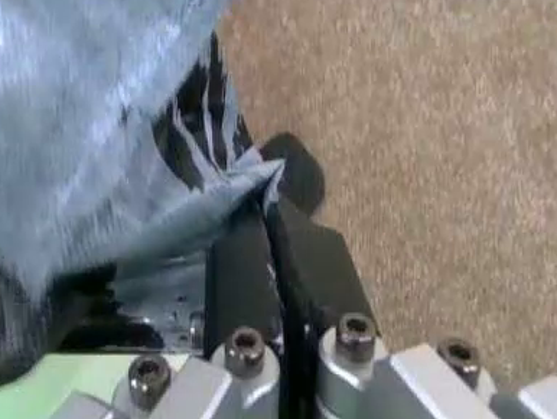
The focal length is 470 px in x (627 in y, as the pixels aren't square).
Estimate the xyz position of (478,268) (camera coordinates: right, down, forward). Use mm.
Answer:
(138, 31, 347)

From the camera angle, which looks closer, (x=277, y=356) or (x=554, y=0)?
(x=277, y=356)

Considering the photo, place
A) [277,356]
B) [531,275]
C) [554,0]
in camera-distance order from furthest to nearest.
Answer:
1. [554,0]
2. [531,275]
3. [277,356]

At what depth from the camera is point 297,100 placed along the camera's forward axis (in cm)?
40.9

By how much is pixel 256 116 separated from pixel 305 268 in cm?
30.5

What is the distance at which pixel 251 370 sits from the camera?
0.085 meters

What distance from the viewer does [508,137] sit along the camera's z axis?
383mm

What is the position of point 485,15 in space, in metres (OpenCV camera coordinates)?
(0.176, -0.125, 0.428)

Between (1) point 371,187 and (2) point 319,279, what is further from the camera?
(1) point 371,187

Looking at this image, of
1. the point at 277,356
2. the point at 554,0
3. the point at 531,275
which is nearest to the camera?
the point at 277,356

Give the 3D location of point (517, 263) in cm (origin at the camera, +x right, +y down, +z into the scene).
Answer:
(16.3, 2.8, 34.7)

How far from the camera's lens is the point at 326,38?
43.1 cm

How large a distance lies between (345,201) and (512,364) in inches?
5.39

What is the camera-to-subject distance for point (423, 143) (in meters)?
0.386

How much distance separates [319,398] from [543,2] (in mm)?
430

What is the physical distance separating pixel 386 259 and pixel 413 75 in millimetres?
130

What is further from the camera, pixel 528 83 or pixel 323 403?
pixel 528 83

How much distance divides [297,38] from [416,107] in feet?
0.375

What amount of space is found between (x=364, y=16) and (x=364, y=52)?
0.032 metres

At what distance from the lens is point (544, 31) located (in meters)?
0.418

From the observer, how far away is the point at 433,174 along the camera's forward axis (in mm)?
376

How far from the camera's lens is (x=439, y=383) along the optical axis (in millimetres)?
77

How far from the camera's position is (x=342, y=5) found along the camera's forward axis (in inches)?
17.46
